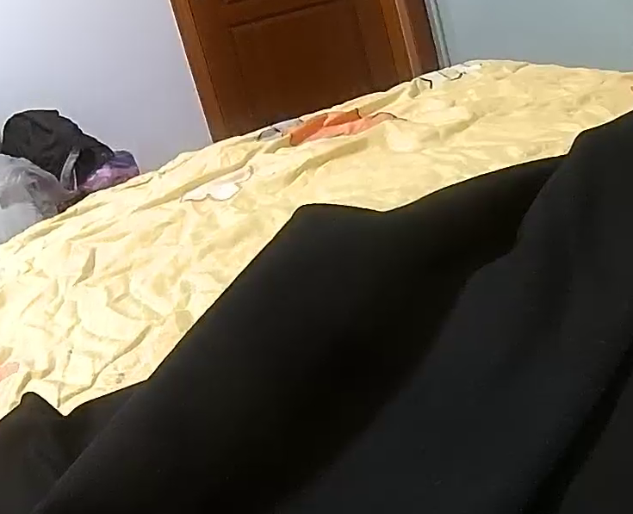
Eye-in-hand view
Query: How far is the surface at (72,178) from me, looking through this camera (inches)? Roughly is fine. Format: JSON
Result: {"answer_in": 82}
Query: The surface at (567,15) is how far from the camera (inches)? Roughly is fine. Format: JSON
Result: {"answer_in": 42}
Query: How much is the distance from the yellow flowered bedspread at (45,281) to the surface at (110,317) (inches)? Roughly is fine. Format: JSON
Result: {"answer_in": 6}
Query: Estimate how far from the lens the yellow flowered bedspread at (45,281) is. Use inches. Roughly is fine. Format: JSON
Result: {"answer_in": 19}
